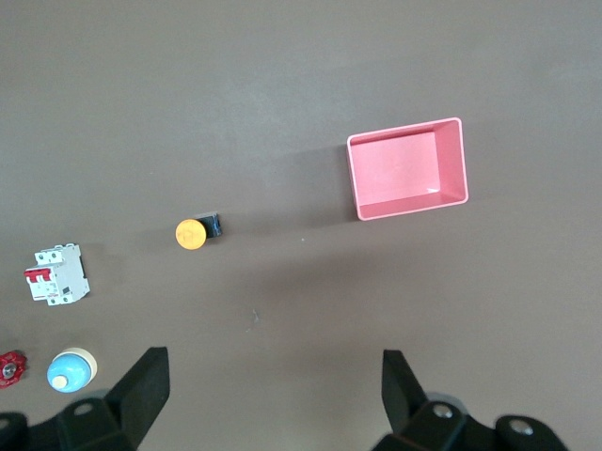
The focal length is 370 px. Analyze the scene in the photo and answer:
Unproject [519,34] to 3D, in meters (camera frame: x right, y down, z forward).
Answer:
(0.300, -0.268, 0.500)

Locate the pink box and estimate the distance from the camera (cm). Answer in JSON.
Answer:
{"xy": [406, 169], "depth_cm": 52.5}

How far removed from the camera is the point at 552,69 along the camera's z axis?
509 millimetres

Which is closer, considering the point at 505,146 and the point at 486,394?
the point at 505,146

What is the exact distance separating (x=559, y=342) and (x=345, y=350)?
34.7cm

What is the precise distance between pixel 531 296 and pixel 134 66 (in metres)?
0.682

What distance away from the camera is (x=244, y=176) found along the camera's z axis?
0.525 metres

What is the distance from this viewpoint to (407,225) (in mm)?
543

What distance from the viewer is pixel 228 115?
0.510m

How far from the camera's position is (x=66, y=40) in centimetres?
48.8

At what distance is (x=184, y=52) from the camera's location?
49.4 centimetres

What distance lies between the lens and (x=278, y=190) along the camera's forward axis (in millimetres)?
529

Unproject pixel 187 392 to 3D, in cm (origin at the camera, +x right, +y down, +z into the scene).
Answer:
(-18.7, 26.7, 58.4)

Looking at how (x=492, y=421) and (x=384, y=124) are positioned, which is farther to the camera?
(x=492, y=421)

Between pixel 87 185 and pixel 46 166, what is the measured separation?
0.202ft

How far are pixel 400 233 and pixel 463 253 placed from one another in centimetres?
10.4

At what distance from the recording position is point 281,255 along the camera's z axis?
0.547m

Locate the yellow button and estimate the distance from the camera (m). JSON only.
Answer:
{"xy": [191, 234], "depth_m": 0.458}
